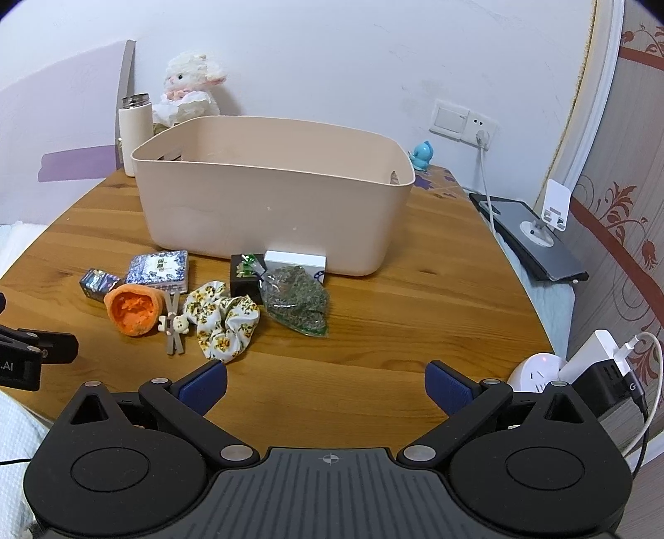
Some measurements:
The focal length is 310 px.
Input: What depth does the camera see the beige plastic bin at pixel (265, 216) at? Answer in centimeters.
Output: 26.7 cm
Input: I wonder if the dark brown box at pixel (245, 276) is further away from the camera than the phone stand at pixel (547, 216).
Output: no
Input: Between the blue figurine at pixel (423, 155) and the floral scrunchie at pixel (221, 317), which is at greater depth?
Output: the blue figurine
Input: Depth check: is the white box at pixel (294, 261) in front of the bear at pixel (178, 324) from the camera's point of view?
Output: no
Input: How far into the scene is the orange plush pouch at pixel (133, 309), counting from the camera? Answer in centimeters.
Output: 23.5 cm
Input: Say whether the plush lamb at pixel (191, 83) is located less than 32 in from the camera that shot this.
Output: yes
